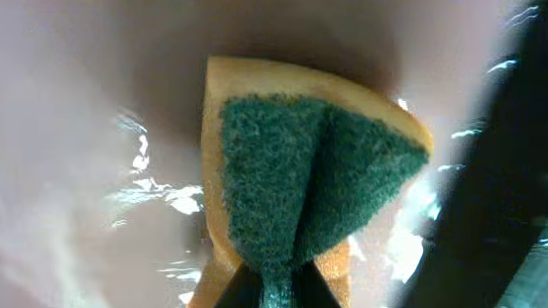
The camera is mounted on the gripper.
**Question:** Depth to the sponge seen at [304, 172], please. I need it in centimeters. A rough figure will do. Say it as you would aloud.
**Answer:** Ten centimetres

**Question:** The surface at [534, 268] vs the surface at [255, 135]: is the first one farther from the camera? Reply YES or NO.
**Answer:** YES

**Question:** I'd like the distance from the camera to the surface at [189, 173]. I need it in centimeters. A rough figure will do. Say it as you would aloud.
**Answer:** Ten centimetres

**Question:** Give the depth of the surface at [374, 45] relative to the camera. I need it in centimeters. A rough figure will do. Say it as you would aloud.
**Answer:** Nine centimetres

